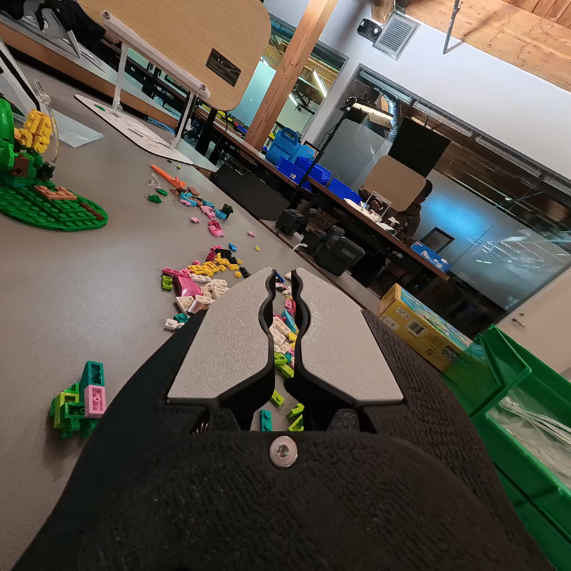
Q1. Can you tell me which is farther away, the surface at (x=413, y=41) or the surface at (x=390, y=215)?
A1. From the camera's viewpoint, the farther of the surface at (x=413, y=41) and the surface at (x=390, y=215) is the surface at (x=413, y=41).

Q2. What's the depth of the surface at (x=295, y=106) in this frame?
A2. As far as I can tell, the surface at (x=295, y=106) is 3.94 meters from the camera.

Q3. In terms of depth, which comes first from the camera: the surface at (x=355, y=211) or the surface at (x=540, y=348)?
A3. In the depth comparison of the surface at (x=355, y=211) and the surface at (x=540, y=348), the closer one is the surface at (x=355, y=211).

